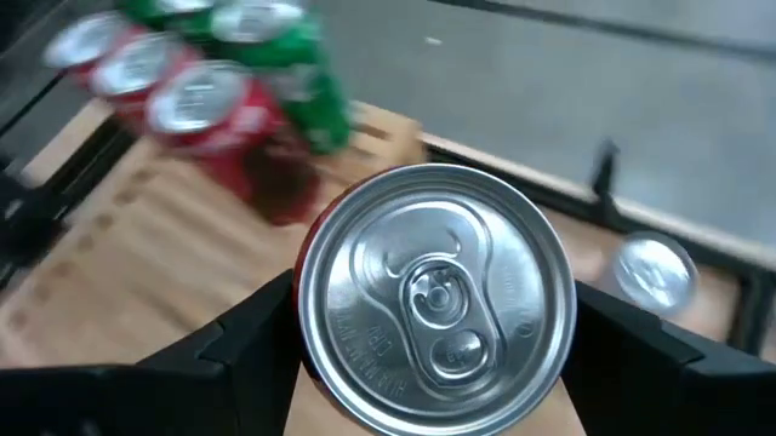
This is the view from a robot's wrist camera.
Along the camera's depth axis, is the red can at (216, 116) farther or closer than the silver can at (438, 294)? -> farther
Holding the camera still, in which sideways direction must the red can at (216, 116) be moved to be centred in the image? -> right
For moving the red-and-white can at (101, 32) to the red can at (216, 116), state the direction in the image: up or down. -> down
